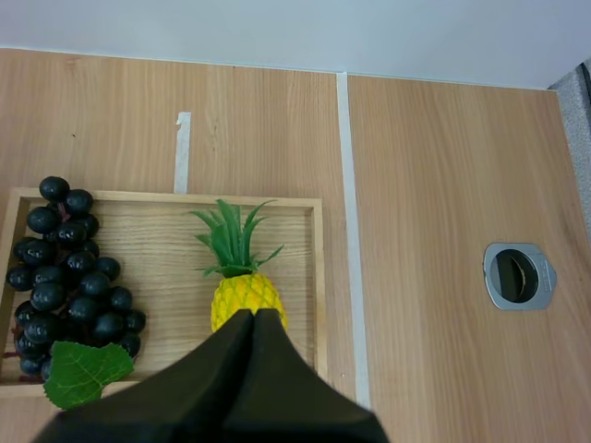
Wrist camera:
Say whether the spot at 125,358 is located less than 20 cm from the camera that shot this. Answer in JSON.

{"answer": false}

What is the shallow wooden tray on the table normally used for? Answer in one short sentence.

It is normally used for holding or carrying items.

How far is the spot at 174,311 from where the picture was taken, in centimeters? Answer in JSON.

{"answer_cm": 30.2}

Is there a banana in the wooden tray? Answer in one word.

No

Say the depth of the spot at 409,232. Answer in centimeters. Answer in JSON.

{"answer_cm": 35.9}

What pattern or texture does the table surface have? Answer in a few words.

Light brown wood grain

